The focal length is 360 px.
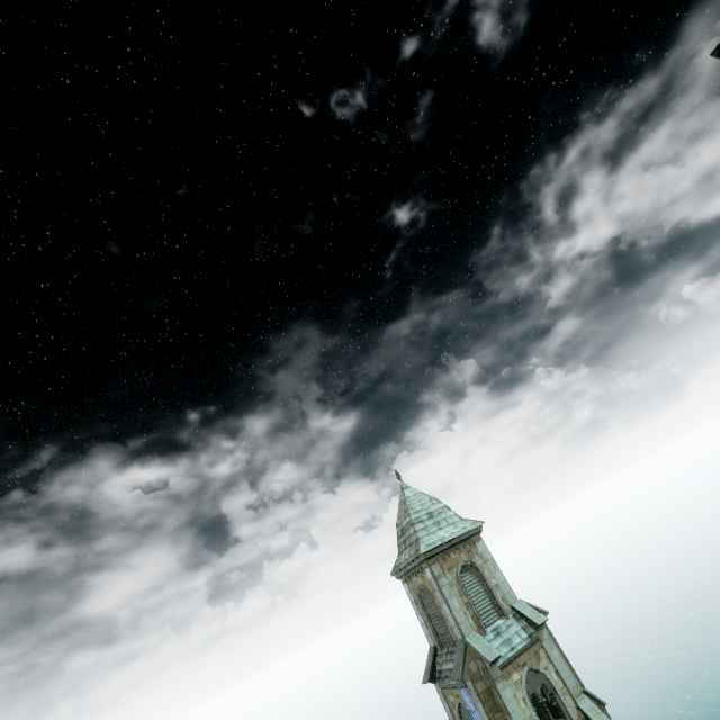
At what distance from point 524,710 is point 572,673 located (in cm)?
466

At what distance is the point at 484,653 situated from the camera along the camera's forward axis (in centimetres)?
2016

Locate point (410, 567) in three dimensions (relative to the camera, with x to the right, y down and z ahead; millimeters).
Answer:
(3500, 14513, 25172)

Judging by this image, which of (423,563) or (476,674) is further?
(423,563)

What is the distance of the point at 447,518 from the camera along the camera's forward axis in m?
26.7

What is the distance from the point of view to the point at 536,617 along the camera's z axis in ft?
72.6

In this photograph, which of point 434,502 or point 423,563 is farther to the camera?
point 434,502

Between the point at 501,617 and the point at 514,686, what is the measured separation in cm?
343

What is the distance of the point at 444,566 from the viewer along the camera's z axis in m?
23.8

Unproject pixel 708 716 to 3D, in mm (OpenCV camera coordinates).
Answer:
(73385, 75045, 75875)

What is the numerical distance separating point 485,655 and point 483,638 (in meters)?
1.49

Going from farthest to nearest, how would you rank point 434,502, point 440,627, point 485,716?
1. point 434,502
2. point 440,627
3. point 485,716

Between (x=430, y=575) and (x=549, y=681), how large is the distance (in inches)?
316

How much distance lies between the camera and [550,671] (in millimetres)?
20734

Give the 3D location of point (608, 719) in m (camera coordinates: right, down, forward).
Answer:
(13.26, 19.22, 19.25)

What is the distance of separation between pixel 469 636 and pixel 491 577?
157 inches

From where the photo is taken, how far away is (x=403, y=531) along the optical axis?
1076 inches

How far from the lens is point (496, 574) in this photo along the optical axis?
79.9 ft

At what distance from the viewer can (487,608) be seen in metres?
22.8

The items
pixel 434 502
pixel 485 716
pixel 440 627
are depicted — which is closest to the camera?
pixel 485 716

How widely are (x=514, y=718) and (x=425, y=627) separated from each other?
23.3 feet

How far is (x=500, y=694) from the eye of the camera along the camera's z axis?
1925 centimetres
